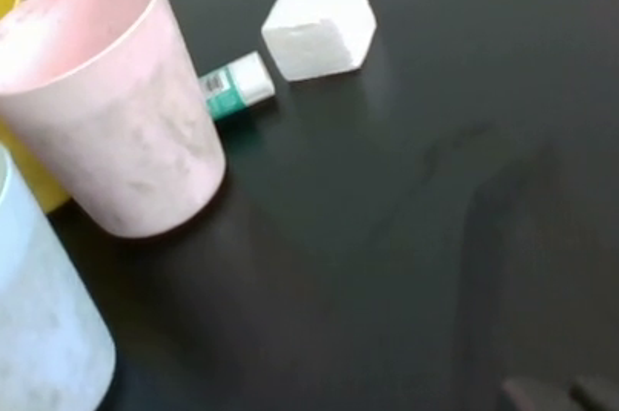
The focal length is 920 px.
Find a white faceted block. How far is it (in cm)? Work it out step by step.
Position in the image: (318, 31)
Edge pixels: (266, 42), (373, 15)
Size in pixels = √((373 − 266)² + (42 − 15)²) = 110 px
Physical size ≈ 5.0 cm
Distance from the camera = focal length × physical size ÷ size in pixels = 920 × 5.0 ÷ 110 = 41.8 cm
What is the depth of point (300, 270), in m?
0.33
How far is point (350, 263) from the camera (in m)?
0.32
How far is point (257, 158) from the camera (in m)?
0.39
